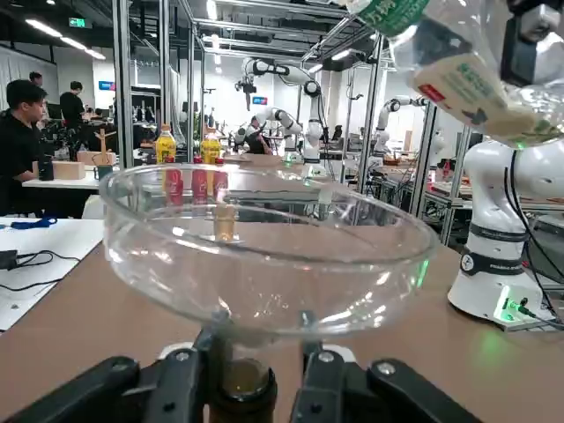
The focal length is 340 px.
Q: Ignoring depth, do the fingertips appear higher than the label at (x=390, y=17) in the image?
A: no
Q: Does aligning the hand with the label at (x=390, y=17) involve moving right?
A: yes
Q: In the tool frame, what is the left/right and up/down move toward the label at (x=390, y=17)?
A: 0.089 m right / 0.190 m up
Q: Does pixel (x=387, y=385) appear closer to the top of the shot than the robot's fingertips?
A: no
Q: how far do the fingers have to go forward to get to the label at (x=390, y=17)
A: 0.132 m
